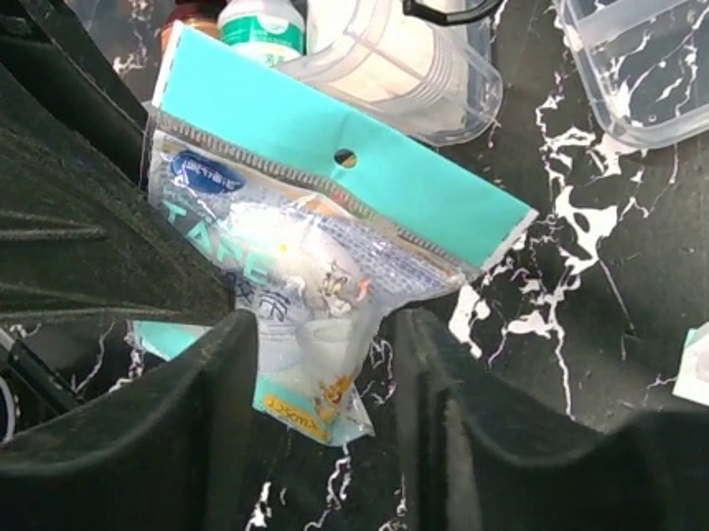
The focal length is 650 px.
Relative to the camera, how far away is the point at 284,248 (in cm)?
14.4

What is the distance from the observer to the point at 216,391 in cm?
10.0

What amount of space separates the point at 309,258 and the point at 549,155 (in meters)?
0.176

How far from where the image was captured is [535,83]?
0.950ft

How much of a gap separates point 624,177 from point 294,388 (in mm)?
179

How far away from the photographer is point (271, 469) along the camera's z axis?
0.360m

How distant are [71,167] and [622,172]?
218mm

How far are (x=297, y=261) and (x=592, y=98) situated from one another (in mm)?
188

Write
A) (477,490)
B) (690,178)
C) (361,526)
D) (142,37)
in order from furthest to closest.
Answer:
1. (142,37)
2. (361,526)
3. (690,178)
4. (477,490)

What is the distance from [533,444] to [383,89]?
0.182m

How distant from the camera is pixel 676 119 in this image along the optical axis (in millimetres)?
253

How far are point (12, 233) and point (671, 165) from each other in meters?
0.236

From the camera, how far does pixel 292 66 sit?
0.684 ft

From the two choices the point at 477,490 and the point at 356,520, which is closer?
the point at 477,490

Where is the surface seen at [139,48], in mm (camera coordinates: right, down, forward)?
(-147, -148, 439)

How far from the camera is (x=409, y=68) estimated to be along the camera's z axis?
0.229 meters

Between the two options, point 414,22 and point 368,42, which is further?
point 414,22

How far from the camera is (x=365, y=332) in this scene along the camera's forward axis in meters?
0.150

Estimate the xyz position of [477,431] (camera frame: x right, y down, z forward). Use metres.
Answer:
(0.014, 0.019, 0.076)

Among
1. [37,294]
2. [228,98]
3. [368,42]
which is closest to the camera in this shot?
[228,98]

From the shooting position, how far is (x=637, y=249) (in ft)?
0.862

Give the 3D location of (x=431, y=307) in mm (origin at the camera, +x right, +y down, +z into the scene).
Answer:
(37, 20, 313)

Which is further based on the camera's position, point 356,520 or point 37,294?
point 356,520
